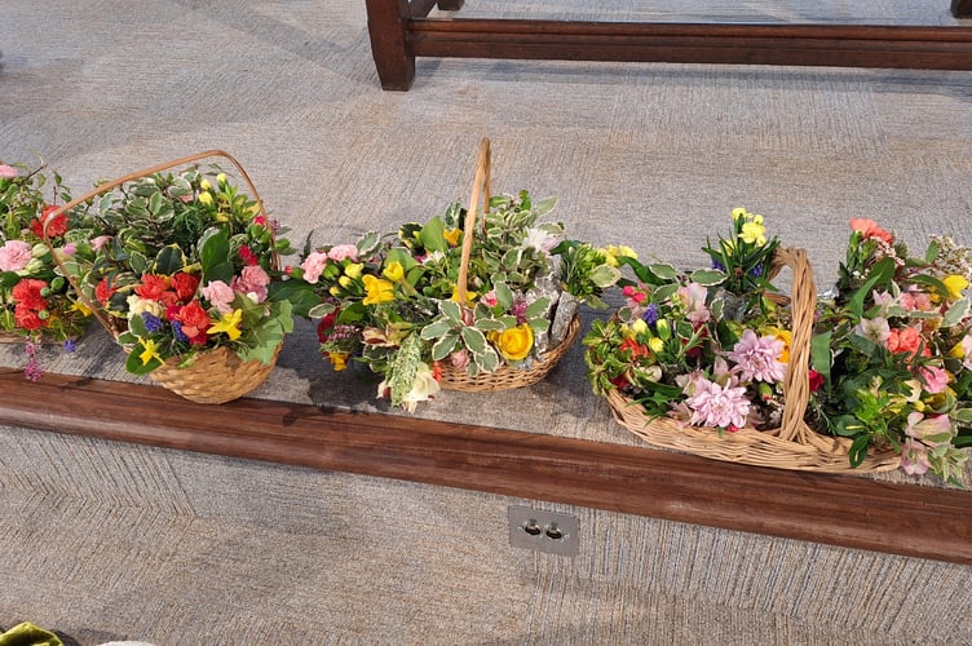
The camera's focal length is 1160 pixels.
Could you estimate how far the flower arrangement seen at <451, 305> is from the camera? A rough figure will do. Use a full sentence. -> The distance from the camera to the flower arrangement seen at <451, 305> comes out to 1.5 meters.
Tell which is farther away: the electrical socket or the wicker basket seen at <792, 423>. Use a full sentence. -> From the camera's viewpoint, the farther of the electrical socket and the wicker basket seen at <792, 423> is the electrical socket.
Measure how far the electrical socket seen at <544, 531> and the woven basket handle seen at <116, 184> are from each other. A rough figure will do. Use a full sentence. -> The actual distance between the electrical socket seen at <544, 531> and the woven basket handle seen at <116, 184> is close to 0.7 meters.
Guess how far the woven basket handle seen at <116, 184> is from the lens. A rough figure will do. Use a full sentence. -> The camera is separated from the woven basket handle seen at <116, 184> by 1.5 meters.
Estimate the distance that separates the flower arrangement seen at <451, 305> and the wicker basket seen at <792, 423>. A rough figure will do. Use a full sentence. -> The estimated distance from the wicker basket seen at <792, 423> to the flower arrangement seen at <451, 305> is 0.4 meters.
